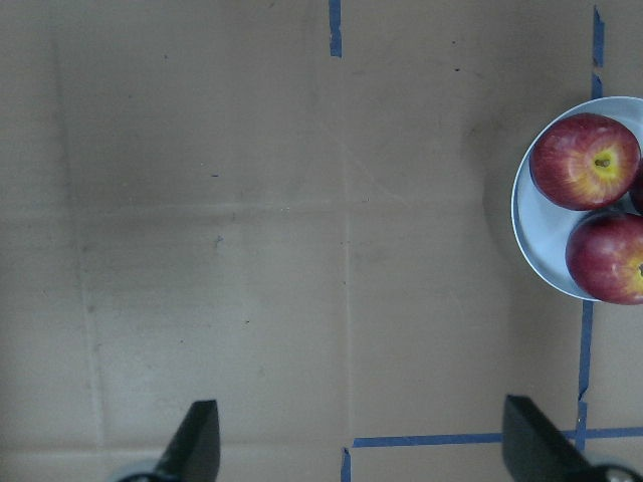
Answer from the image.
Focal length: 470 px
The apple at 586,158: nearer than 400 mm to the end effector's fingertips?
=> yes
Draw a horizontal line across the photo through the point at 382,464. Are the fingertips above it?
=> yes
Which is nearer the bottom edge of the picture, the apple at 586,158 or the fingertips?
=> the fingertips
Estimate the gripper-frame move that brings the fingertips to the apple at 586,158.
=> 190 mm right / 102 mm up / 214 mm forward
